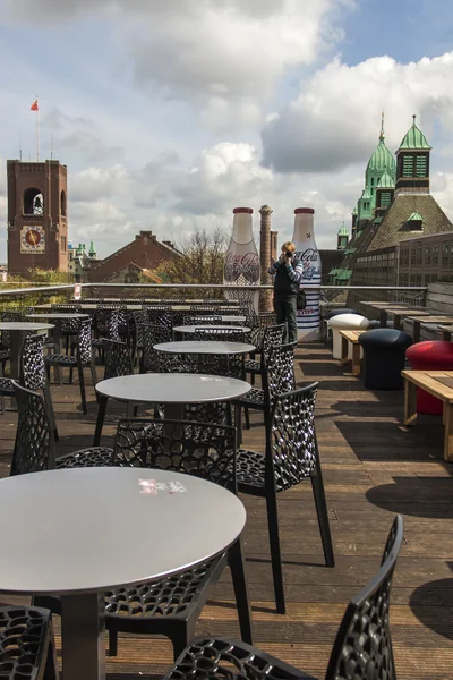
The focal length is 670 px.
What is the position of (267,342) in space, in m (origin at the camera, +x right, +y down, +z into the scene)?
(0.35, 0.02, 5.65)

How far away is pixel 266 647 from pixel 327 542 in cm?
73

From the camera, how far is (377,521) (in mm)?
3547

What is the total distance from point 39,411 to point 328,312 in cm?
1055

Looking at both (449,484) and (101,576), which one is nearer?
(101,576)

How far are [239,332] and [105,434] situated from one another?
1.39m

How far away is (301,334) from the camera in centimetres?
1259

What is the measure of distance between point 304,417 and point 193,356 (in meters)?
2.14

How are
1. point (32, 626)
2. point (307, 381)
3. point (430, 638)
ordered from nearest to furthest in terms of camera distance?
point (32, 626), point (430, 638), point (307, 381)

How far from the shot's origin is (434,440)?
5309mm

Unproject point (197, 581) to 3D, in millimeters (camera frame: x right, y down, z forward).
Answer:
(-81, 678, 1865)

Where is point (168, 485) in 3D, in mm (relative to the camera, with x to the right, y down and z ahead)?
(-159, 397, 1813)

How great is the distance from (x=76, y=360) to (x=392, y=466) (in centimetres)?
305

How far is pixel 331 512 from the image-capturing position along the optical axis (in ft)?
12.1

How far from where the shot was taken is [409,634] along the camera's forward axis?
96.0 inches

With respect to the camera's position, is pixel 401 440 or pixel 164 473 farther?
pixel 401 440

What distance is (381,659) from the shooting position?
115cm

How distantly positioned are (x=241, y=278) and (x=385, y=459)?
892cm

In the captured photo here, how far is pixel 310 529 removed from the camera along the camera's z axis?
3.42m

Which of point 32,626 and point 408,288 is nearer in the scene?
point 32,626

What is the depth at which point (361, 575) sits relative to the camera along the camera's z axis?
2.93 metres

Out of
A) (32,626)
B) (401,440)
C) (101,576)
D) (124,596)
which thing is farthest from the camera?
(401,440)

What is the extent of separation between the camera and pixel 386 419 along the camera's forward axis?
605cm
